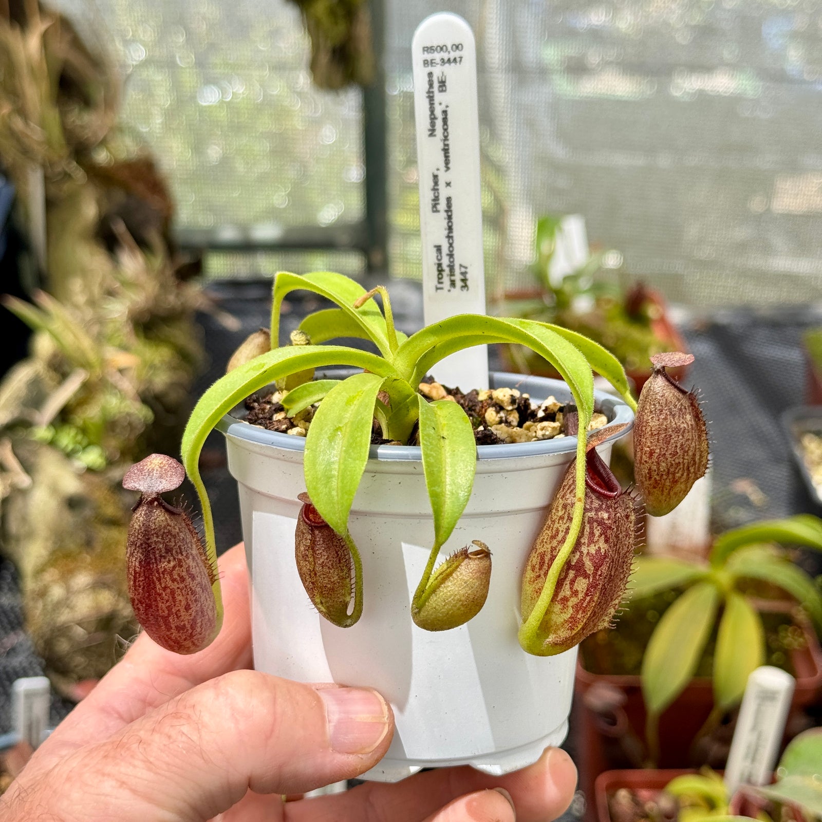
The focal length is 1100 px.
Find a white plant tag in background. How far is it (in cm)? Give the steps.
Location: (450, 187)
Endpoints: (441, 16), (460, 387)
Size in pixels = √((460 − 441)² + (387 − 16)²) = 371 px
Physical size ≈ 9.7 cm
Depth = focal length × physical size ÷ size in pixels = 1100 × 9.7 ÷ 371 = 28.8 cm
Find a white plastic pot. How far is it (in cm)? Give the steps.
Location: (393, 547)
Endpoints: (238, 409), (538, 758)
Size in pixels = √((538 − 238)² + (758 − 409)²) = 460 px
Physical size ≈ 11.1 cm
Depth = focal length × physical size ÷ size in pixels = 1100 × 11.1 ÷ 460 = 26.5 cm
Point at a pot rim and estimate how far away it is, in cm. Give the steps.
Location: (484, 452)
Endpoints: (221, 432), (632, 416)
Size in pixels = √((632 − 221)² + (432 − 416)²) = 411 px
Physical size ≈ 9.6 cm
Depth = focal length × physical size ÷ size in pixels = 1100 × 9.6 ÷ 411 = 25.7 cm
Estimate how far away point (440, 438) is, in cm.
24.3
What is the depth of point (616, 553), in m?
0.244
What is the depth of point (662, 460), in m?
0.257
